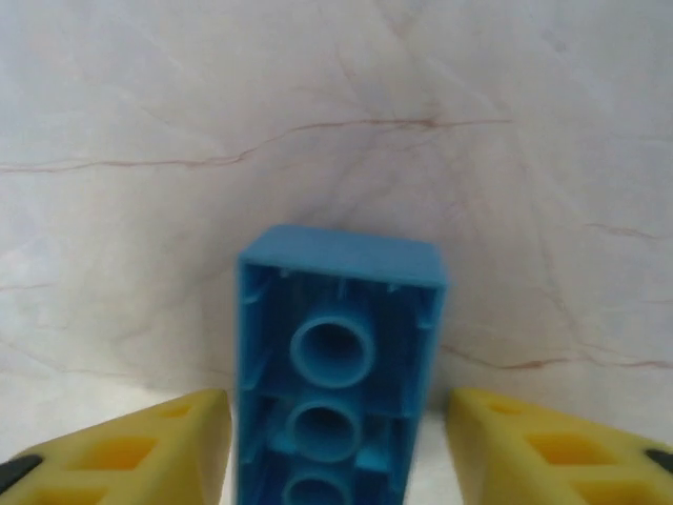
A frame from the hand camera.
> I need the actual distance from point (42, 377) to the blue brick at (337, 358), not the on-screen one.
They're about 85 mm apart.
> Using depth, how far is point (106, 97) from point (64, 221)?
My estimate is 30 mm.
> Is the blue brick at (337, 358) more in the foreground than point (42, 377)? Answer yes or no.
yes
